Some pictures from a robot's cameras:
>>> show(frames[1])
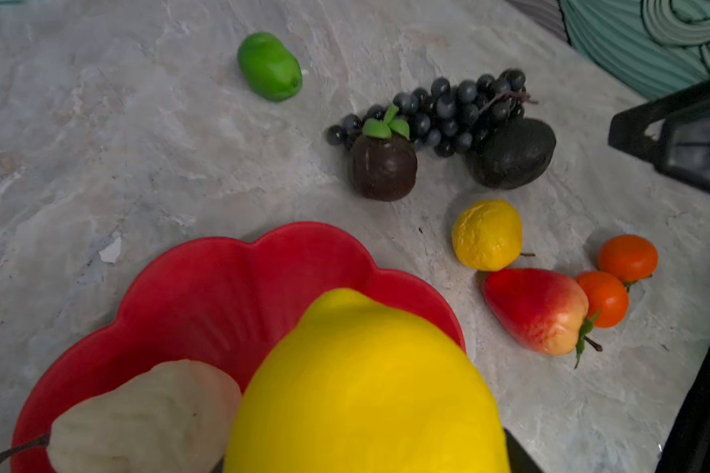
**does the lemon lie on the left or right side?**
right

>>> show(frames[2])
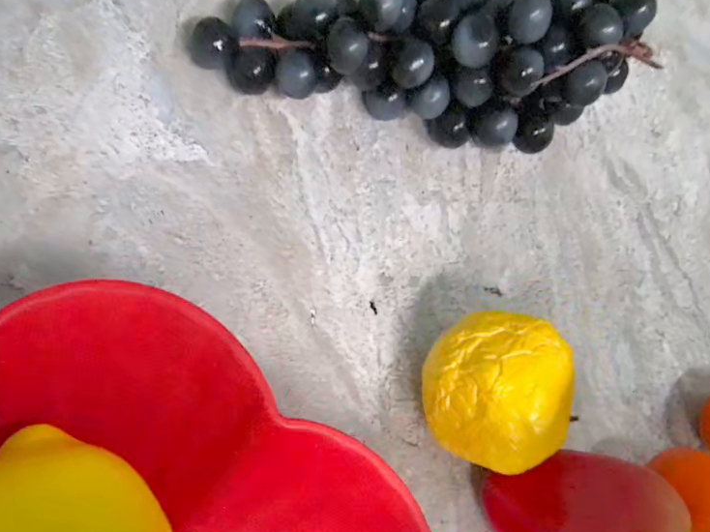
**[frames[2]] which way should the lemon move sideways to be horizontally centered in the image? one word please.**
left

